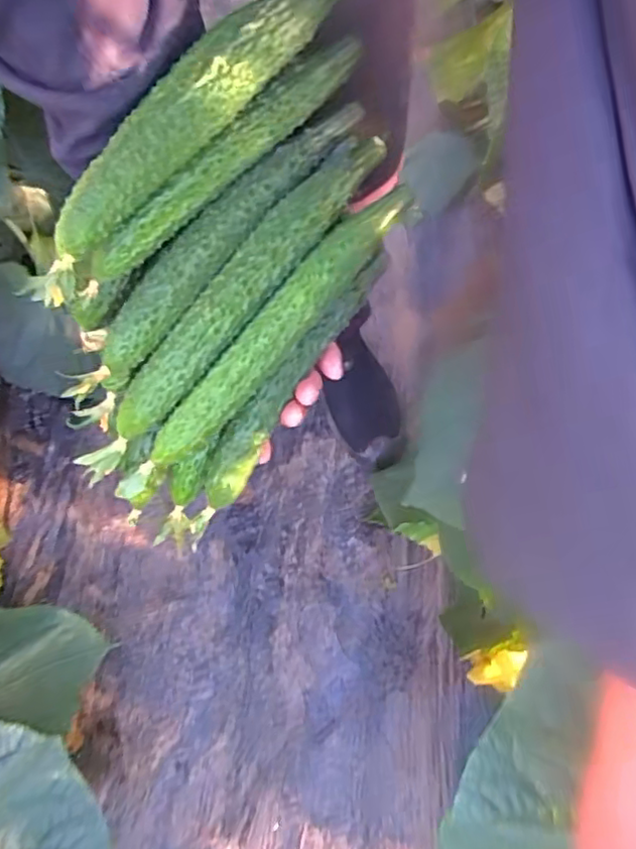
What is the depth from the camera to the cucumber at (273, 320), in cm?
43.9
